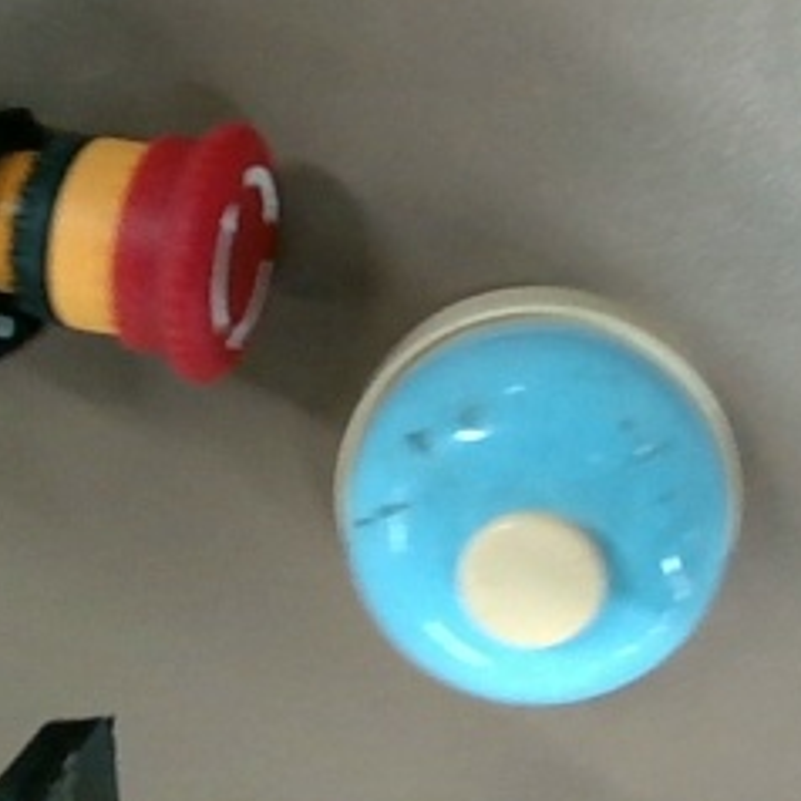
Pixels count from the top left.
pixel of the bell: (540, 540)
